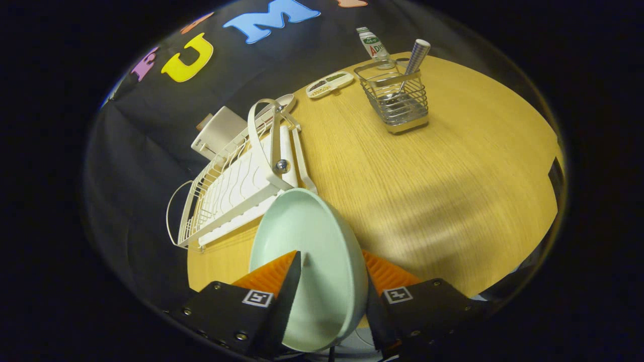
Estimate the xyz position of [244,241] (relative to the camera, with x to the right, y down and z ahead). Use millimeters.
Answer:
(-148, 111, 259)

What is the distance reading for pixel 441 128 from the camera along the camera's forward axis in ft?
0.586

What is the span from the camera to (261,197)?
0.206m

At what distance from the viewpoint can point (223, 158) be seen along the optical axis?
458mm

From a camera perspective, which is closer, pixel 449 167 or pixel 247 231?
pixel 449 167

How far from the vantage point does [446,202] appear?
0.441 ft

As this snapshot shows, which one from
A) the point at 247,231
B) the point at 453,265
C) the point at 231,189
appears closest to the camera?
the point at 453,265

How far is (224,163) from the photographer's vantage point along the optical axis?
484mm

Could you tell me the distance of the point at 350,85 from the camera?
16.01 inches

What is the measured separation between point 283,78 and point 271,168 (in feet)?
2.050

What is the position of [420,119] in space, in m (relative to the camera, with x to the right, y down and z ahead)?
(0.136, -0.112, 0.189)

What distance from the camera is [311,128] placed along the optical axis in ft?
1.166

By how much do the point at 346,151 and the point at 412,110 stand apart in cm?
12.8

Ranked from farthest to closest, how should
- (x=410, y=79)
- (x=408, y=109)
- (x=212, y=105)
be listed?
(x=212, y=105) > (x=408, y=109) > (x=410, y=79)

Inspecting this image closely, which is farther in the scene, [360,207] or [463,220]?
[360,207]

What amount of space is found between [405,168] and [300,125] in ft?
0.972

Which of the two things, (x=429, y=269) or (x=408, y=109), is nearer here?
(x=429, y=269)

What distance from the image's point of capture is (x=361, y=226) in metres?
0.171

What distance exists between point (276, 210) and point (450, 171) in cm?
21.5

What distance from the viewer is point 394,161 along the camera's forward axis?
0.642ft

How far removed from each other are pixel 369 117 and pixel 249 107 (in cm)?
60.1

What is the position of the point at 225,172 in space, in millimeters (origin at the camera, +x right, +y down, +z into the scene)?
(-318, -56, 450)

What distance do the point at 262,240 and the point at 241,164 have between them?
30.0 cm
